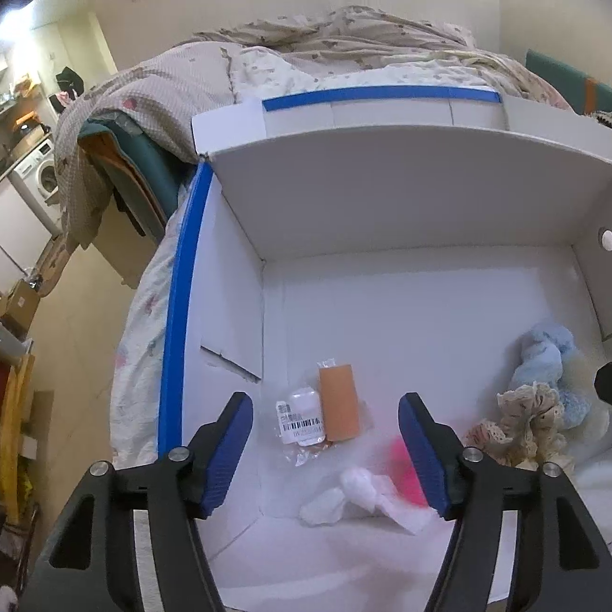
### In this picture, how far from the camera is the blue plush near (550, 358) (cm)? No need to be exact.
around 15 centimeters

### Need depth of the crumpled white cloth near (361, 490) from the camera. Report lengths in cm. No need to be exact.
around 16 centimeters

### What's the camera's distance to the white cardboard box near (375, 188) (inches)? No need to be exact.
around 7 inches

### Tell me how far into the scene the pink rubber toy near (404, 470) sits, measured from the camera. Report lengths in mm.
around 177 millimeters

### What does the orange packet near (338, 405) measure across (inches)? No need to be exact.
around 1 inch

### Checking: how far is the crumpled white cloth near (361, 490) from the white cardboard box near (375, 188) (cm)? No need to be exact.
around 20 centimeters

